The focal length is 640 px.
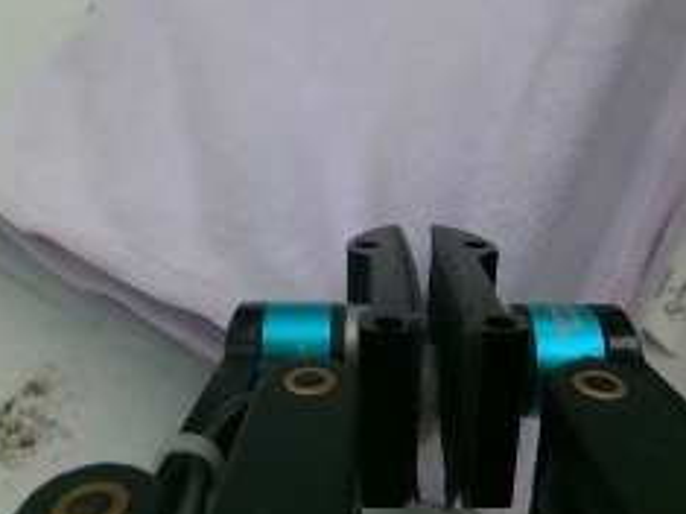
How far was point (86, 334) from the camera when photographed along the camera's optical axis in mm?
173

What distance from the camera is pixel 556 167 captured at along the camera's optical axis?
156 mm

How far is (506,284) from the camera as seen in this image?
0.451ft

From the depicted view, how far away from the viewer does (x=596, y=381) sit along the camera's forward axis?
72 millimetres

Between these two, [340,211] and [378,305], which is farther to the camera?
[340,211]

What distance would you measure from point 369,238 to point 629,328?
0.05 meters

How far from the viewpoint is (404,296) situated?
88 millimetres

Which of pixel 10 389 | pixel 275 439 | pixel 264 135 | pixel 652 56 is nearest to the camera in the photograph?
pixel 275 439

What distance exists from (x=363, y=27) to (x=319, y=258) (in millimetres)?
87

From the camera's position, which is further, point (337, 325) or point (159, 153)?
point (159, 153)

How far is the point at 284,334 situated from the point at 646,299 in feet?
0.41

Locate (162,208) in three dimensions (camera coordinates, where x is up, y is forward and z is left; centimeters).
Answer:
(1.3, 17.5, 5.0)

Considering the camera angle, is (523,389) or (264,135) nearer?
(523,389)

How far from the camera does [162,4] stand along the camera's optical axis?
0.22 meters

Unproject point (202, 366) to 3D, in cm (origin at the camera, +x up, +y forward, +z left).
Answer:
(-2.9, 16.7, 3.7)

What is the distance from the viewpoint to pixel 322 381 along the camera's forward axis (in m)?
0.07

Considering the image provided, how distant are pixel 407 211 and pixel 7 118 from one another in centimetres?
12.5

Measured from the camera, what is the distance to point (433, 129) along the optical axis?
17.7cm

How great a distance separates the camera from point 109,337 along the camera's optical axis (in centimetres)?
17.2

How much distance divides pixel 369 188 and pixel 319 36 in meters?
0.07

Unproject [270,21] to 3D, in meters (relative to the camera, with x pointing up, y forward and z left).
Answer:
(0.079, 0.212, 0.024)

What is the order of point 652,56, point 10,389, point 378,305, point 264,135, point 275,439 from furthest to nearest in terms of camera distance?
point 652,56, point 264,135, point 10,389, point 378,305, point 275,439
